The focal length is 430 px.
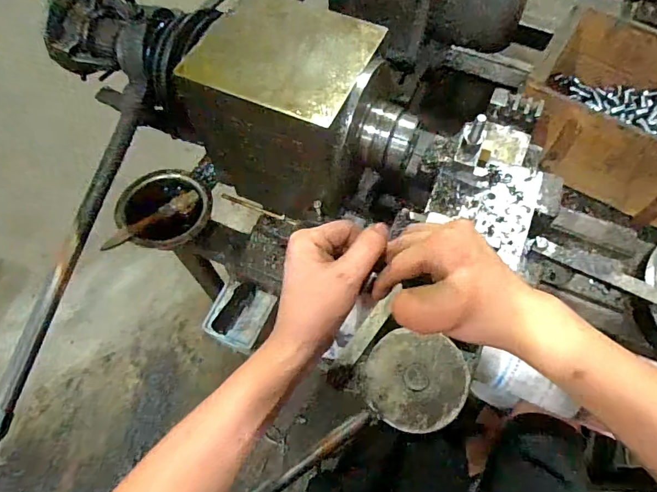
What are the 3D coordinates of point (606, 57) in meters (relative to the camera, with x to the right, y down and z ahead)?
(0.492, -0.333, 0.729)

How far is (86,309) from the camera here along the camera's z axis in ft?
4.78

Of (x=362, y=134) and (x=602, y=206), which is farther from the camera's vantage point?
(x=602, y=206)

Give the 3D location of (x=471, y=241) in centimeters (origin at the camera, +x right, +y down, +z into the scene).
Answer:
(9.2, -0.3, 27.2)

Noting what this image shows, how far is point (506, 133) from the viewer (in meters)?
0.57

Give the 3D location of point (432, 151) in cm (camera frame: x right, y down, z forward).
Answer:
(14.2, -12.8, 57.9)

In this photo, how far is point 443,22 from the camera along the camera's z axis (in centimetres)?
63.5

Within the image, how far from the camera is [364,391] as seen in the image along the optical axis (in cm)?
41.9

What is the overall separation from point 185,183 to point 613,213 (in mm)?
684

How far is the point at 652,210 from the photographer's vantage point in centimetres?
63.6

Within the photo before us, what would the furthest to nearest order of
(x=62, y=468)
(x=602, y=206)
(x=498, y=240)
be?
1. (x=62, y=468)
2. (x=602, y=206)
3. (x=498, y=240)

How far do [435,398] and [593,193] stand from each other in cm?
48.4

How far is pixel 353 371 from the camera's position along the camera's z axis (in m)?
0.43

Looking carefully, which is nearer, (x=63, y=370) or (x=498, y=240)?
(x=498, y=240)

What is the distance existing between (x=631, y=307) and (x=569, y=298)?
0.08 meters

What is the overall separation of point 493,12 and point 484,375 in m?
0.52

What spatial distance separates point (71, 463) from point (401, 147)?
1243mm

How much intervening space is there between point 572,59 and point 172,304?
1.29m

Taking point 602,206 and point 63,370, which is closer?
point 602,206

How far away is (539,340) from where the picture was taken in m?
0.26

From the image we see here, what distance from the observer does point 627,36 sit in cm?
69.6

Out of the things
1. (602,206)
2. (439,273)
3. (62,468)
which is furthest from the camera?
(62,468)

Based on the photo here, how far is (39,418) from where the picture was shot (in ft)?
4.04
